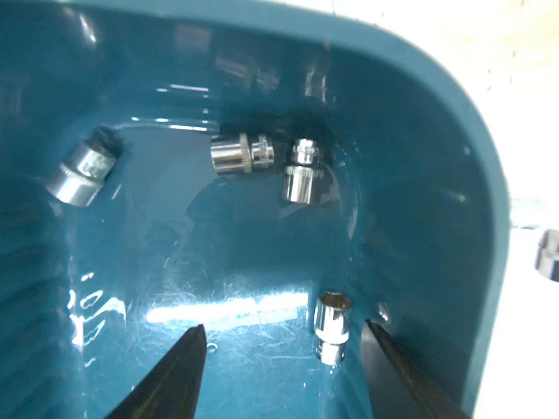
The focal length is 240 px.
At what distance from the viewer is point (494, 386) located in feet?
0.504

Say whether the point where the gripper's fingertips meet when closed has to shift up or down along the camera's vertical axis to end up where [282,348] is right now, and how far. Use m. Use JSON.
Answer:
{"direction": "down", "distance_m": 0.022}

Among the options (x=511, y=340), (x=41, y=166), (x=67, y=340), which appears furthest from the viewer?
(x=511, y=340)

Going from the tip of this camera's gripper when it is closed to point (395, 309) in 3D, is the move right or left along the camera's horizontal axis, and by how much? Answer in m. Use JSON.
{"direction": "right", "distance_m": 0.044}

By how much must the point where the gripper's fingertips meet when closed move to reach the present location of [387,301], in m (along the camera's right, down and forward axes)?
(0.043, -0.014, 0.001)

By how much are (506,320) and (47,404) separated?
252 mm

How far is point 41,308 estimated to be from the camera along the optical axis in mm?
106

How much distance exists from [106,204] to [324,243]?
0.104 meters

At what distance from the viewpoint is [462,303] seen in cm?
6.5

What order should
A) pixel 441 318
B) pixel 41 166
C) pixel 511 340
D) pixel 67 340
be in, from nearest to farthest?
pixel 441 318
pixel 41 166
pixel 67 340
pixel 511 340

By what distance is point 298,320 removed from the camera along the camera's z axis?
12.7 cm

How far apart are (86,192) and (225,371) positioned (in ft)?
0.350

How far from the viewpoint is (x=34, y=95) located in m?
0.074

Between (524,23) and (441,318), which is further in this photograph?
(524,23)

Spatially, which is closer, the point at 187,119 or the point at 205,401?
the point at 187,119

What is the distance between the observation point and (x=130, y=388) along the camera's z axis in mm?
126

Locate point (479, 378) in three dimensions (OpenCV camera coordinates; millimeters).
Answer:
(54, 42, 63)

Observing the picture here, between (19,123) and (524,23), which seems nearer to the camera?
(19,123)

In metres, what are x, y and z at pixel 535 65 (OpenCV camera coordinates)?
(0.131, -0.069, 0.117)

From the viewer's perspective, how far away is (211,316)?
123 millimetres

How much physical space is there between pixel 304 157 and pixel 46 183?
10.7 centimetres

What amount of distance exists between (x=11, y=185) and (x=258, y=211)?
0.093m

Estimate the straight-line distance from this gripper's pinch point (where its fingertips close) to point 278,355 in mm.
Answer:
43

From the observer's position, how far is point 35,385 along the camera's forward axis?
4.24 inches

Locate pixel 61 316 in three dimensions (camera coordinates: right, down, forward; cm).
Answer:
(-10.3, 4.7, 11.3)

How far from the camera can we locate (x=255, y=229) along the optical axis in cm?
11.6
